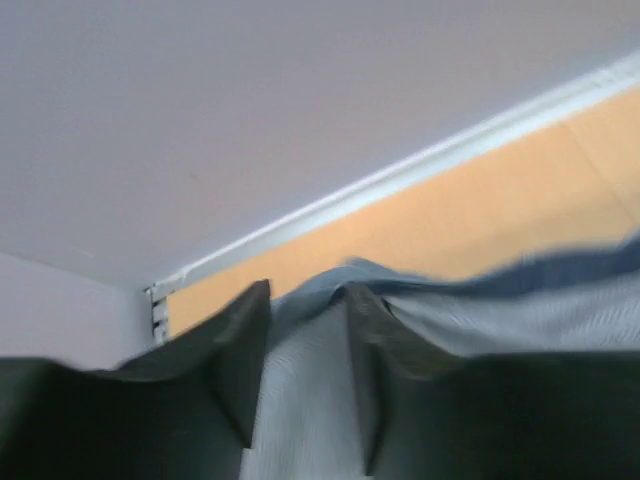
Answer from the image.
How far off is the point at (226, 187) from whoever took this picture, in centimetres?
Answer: 38.3
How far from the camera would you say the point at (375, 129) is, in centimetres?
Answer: 36.1
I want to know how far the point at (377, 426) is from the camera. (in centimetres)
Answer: 7.3
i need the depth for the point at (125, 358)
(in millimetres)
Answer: 480
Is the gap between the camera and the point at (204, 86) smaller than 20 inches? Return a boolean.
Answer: true
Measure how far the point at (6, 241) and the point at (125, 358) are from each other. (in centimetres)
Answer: 18.9
